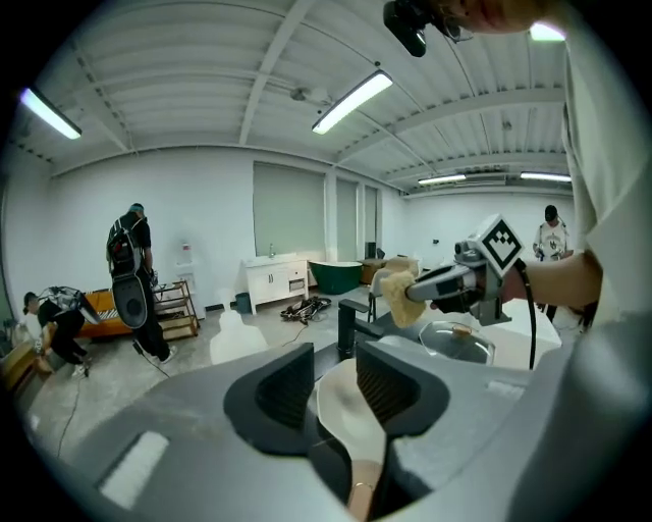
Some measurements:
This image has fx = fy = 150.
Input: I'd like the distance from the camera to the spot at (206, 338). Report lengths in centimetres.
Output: 145.7 cm.
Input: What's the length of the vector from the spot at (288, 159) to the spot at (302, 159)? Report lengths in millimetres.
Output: 277 mm.
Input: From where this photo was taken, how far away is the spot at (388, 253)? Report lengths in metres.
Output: 4.378 m.
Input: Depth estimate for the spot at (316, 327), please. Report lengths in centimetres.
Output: 186.7 cm.
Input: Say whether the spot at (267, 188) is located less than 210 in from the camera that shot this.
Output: Yes.
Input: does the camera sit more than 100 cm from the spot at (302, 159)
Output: Yes.
